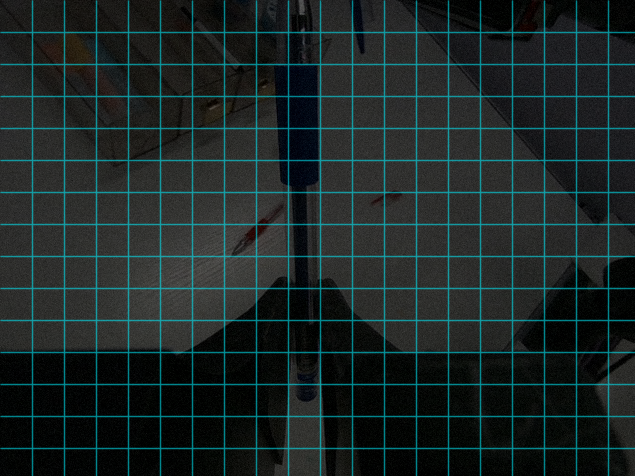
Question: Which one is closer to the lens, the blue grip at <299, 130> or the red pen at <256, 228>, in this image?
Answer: The blue grip

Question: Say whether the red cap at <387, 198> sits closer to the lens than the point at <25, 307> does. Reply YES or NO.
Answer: NO

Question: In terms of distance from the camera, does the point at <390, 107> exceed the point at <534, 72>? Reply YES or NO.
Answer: NO

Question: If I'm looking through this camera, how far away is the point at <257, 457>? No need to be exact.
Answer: 0.08 meters

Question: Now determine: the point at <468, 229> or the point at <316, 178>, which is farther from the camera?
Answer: The point at <468, 229>

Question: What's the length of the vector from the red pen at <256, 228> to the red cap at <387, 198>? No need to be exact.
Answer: 0.19 meters

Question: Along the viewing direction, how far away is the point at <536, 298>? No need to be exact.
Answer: 0.55 meters

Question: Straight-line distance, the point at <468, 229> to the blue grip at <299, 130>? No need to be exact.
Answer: 0.51 meters

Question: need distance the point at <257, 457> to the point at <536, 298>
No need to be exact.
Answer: 0.57 meters

